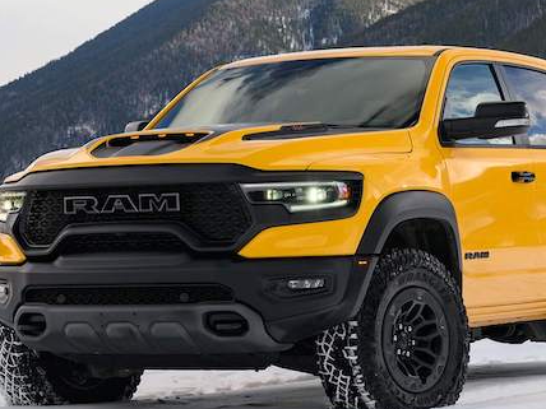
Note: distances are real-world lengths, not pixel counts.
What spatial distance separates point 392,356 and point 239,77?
232 centimetres

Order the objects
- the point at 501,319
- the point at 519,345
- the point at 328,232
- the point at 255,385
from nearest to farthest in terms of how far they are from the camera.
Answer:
the point at 328,232 < the point at 501,319 < the point at 255,385 < the point at 519,345

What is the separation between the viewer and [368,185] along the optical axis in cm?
675

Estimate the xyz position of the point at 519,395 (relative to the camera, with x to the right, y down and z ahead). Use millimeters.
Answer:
(1349, 1046, 7797)

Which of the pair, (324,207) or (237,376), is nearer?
(324,207)

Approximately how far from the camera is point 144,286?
261 inches

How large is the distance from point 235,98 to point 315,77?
0.49m

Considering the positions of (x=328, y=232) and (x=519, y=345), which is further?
(x=519, y=345)

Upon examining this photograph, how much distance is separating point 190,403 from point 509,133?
7.74ft

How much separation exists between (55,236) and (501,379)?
342 cm

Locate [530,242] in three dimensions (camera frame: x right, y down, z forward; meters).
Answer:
(1.43, 0.21, 7.91)

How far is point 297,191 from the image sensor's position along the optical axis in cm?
659

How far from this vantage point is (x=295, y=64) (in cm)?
823

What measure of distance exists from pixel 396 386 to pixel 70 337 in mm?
1557

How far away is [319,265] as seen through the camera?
6.56 metres

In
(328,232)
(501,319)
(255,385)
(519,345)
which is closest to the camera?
(328,232)

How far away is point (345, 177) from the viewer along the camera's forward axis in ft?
22.0

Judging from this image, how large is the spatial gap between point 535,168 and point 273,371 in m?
3.00

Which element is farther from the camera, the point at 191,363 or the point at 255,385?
the point at 255,385

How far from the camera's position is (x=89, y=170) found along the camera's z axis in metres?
6.83

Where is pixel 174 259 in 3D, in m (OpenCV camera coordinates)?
(-0.45, 0.25, 6.57)

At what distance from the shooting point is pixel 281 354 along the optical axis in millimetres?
6788

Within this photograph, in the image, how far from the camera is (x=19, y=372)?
25.5ft
